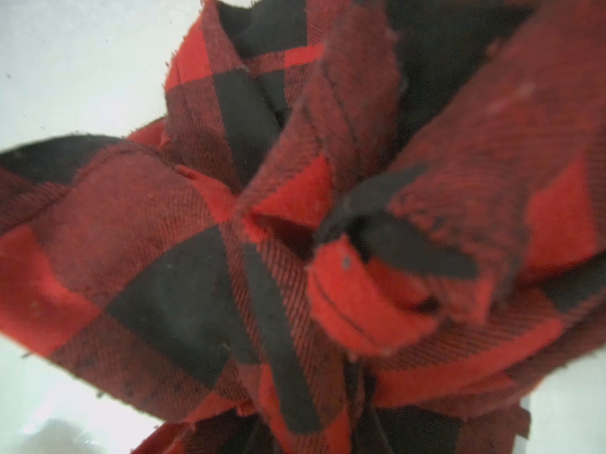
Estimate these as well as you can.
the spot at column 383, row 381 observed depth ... 6.5 centimeters
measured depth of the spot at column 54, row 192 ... 5.2 centimeters
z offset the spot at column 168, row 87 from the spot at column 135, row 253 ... 2.5 centimeters
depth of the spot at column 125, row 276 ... 5.7 centimeters
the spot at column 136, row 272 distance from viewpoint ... 5.8 centimeters
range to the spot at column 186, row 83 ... 8.0 centimeters
